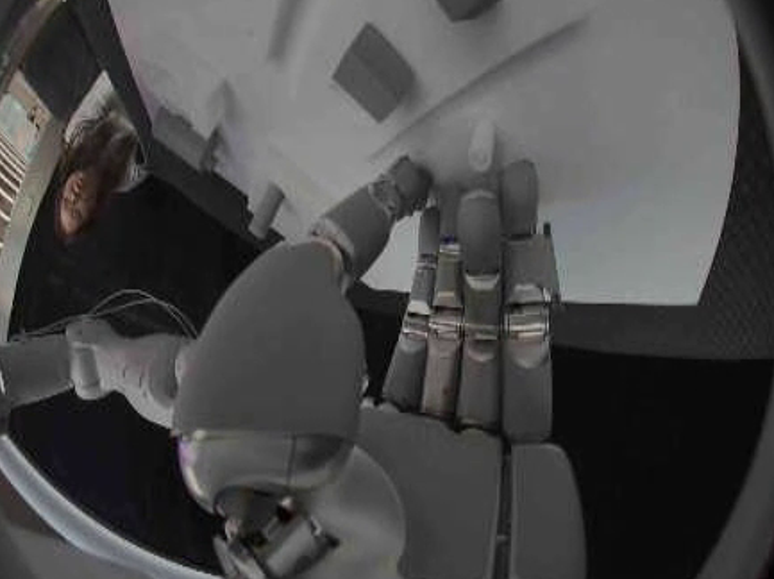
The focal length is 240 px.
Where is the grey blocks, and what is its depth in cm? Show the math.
Location: (374, 72)
Edge pixels: (348, 47), (403, 101)
Apparent size = √((403 - 348)² + (101 - 47)²) = 77 px
Real size ≈ 2.2 cm
Depth = focal length · real size / apparent size = 240 · 2.2 / 77 = 6.9 cm
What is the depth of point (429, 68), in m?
0.070
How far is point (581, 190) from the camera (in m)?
0.084
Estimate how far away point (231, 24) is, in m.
0.082
